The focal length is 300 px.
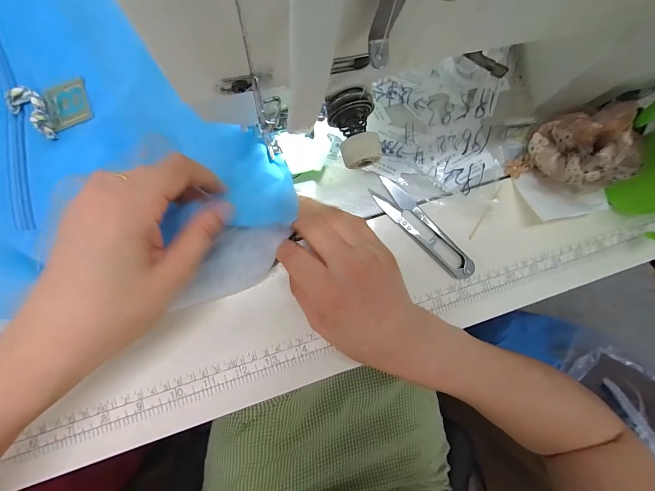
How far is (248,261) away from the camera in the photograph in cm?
23.4

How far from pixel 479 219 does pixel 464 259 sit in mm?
44

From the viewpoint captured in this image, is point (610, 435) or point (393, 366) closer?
point (393, 366)

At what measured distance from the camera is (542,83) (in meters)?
0.286

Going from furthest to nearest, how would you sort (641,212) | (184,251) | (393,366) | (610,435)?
(641,212) > (610,435) > (393,366) > (184,251)

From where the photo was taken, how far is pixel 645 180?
0.891ft

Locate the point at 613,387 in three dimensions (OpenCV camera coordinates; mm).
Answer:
(611, 303, 633)

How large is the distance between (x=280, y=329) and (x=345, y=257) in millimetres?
93

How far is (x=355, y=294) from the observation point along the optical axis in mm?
209

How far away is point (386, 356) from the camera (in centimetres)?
21.5

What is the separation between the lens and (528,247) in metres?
0.283

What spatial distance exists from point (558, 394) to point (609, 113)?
23.5 cm

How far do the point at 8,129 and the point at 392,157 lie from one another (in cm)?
31.7

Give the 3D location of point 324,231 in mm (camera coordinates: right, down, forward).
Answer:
(-3, -11, 222)

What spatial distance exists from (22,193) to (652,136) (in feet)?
1.711

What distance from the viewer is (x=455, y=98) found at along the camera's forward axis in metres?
0.283

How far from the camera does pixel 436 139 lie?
0.926ft

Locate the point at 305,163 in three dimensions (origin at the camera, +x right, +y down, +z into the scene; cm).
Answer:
(-2.0, -7.3, 26.2)

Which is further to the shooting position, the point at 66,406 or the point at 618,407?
the point at 618,407

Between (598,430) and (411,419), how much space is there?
0.225 m

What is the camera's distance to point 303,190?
26.8 cm

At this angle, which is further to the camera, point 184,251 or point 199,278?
point 199,278

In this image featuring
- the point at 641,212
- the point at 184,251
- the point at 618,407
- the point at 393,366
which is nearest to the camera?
the point at 184,251
